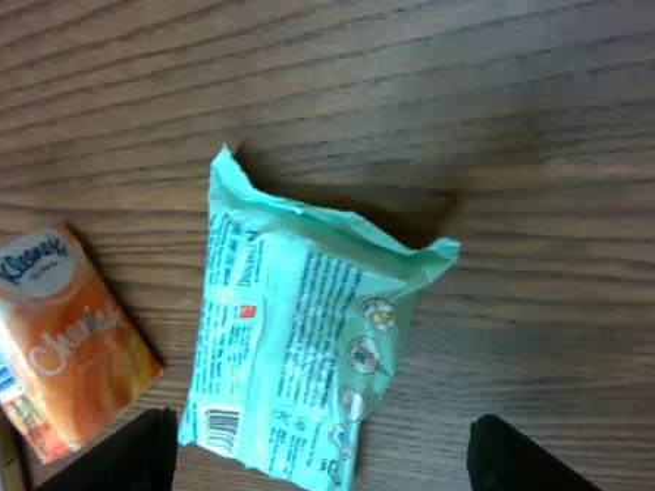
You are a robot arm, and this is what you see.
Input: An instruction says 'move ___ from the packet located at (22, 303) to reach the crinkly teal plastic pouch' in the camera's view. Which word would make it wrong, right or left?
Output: left
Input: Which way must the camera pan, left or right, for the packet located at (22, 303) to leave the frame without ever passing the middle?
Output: right
